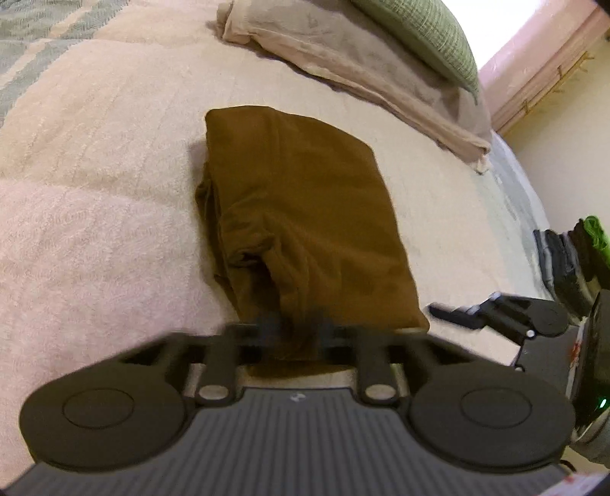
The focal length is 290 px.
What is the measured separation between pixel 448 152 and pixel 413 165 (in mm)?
216

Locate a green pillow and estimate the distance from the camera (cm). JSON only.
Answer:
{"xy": [419, 30], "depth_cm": 39.4}

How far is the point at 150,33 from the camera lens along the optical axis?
1.044ft

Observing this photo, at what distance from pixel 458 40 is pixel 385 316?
60.2 cm

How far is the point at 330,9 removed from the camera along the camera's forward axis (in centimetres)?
38.3

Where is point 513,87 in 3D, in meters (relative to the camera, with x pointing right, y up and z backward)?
(1.554, 1.201, -1.366)

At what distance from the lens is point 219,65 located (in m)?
0.350

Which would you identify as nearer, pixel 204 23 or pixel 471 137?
pixel 204 23

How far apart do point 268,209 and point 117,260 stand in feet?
0.405

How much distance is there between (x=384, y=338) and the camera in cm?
9.3

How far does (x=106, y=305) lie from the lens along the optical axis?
17.0 centimetres

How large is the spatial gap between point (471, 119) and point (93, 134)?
0.744m

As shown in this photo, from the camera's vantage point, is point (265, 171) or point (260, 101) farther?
point (260, 101)

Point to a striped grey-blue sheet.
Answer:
(23, 50)

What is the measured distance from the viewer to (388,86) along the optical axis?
472 mm

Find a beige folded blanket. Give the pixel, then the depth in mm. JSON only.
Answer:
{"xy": [362, 64], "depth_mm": 441}

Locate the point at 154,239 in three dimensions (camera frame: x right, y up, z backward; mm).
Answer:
(-116, 11, -209)

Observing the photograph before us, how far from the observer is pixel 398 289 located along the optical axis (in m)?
0.195

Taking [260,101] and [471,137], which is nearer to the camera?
[260,101]

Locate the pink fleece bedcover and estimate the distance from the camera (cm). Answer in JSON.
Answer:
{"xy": [95, 190], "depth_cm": 19.9}

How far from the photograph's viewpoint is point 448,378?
63mm

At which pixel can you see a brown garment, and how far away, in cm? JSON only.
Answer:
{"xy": [305, 198], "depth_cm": 20.3}
